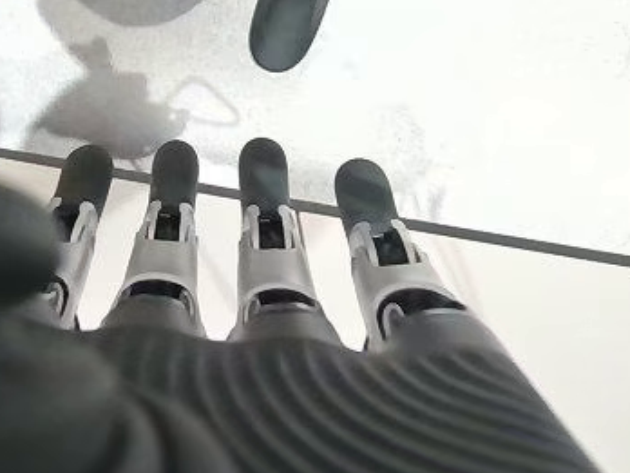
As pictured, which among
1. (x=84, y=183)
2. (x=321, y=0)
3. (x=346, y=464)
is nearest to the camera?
(x=346, y=464)

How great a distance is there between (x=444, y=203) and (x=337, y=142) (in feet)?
0.401

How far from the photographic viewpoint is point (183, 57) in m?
0.505

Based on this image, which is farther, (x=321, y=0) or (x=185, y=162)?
(x=321, y=0)

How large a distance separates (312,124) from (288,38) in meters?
0.091

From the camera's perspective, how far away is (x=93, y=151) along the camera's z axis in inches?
5.02

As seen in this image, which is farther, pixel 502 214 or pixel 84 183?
pixel 502 214

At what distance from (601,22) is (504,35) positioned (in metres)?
0.085

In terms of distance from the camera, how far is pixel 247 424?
6.5cm

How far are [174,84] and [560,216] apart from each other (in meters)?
0.401

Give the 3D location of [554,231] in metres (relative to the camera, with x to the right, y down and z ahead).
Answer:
(0.227, -0.010, 0.610)

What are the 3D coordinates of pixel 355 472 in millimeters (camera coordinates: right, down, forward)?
(4, 25, 64)

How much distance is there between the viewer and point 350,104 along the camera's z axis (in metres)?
0.552

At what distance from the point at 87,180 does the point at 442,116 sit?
494 millimetres

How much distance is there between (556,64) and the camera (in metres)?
0.568

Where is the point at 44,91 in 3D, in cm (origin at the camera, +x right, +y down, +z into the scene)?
(-27.3, -14.7, 49.6)

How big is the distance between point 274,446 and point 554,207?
59.0 cm

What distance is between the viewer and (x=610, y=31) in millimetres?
564

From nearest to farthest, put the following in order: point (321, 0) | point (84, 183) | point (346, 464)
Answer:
point (346, 464)
point (84, 183)
point (321, 0)

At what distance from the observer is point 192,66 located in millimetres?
509

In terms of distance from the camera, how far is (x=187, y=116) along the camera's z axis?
52.3 cm

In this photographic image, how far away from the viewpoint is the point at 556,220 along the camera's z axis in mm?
608

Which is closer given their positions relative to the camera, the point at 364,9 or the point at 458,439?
the point at 458,439
